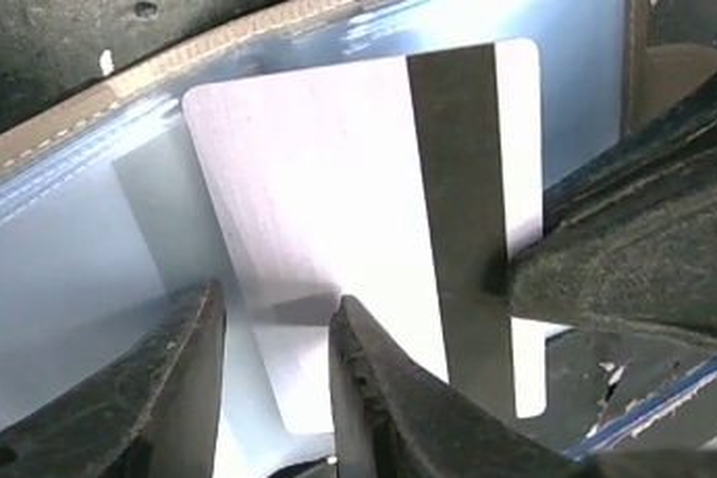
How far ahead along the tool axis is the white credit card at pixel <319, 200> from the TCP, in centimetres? 0.7 centimetres.
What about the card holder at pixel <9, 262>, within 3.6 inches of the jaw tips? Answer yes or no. Yes.
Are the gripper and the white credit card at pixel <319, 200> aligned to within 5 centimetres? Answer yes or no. Yes.
